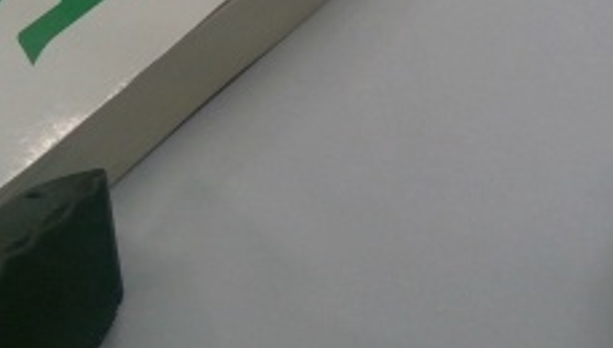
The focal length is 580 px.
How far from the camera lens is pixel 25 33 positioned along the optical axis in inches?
3.89

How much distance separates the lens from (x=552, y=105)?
0.109 m

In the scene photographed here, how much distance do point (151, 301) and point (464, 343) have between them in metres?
0.051

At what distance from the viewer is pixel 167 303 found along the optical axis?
97 millimetres

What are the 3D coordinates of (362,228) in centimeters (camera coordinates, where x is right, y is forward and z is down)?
(1.0, 10.0, 0.9)

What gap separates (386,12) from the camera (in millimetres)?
120

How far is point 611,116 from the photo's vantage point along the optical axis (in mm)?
107

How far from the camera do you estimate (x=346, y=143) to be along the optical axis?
0.108 metres

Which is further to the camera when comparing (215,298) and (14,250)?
(215,298)

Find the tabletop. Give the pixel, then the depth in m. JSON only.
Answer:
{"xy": [534, 105], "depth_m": 0.109}

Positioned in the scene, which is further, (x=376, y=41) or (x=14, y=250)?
(x=376, y=41)

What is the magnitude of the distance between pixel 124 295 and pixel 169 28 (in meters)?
0.045

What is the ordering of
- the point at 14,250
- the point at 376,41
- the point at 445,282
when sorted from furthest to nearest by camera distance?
the point at 376,41 → the point at 445,282 → the point at 14,250

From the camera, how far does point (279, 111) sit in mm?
112

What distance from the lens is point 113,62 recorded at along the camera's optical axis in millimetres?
95

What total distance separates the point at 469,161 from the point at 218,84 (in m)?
0.049

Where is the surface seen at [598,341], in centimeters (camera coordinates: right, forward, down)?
(4.7, 9.0, 2.7)

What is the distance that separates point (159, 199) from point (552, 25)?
0.085 metres
